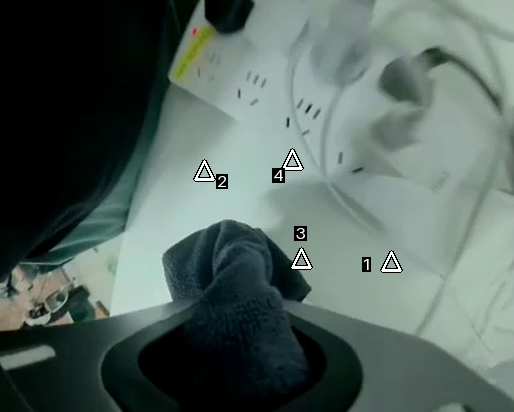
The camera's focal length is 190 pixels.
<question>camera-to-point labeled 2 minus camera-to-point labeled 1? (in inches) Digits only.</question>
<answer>1.7</answer>
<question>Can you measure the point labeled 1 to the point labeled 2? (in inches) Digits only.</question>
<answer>8.8</answer>
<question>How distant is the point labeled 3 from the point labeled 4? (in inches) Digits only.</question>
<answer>4.1</answer>
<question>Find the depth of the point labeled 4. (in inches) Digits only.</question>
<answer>7.3</answer>
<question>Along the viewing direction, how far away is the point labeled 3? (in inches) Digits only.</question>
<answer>7.9</answer>
